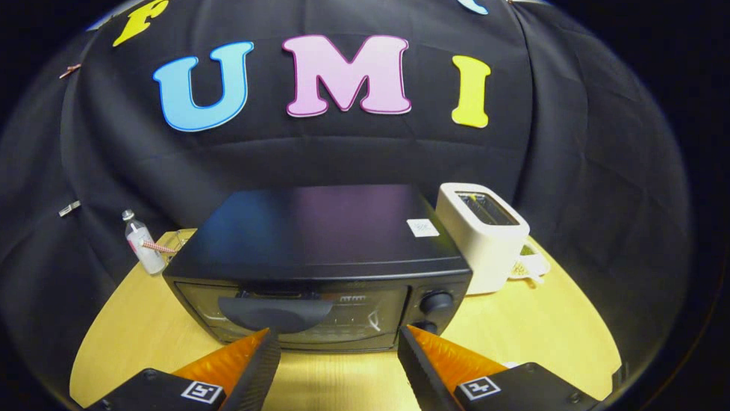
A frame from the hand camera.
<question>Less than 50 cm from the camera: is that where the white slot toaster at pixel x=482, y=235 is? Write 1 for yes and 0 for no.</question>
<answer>1</answer>
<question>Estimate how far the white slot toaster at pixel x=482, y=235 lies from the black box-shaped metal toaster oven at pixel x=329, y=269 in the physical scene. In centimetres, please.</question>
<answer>23.9</answer>
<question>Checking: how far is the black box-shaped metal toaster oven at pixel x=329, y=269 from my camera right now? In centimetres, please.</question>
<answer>20.2</answer>
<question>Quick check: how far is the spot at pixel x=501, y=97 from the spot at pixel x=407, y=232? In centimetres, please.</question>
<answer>86.9</answer>
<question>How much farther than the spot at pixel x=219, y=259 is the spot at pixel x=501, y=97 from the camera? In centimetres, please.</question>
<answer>54.2</answer>
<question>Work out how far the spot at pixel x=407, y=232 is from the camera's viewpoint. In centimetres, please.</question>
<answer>26.0</answer>
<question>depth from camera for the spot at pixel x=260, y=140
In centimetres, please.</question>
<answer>67.7</answer>
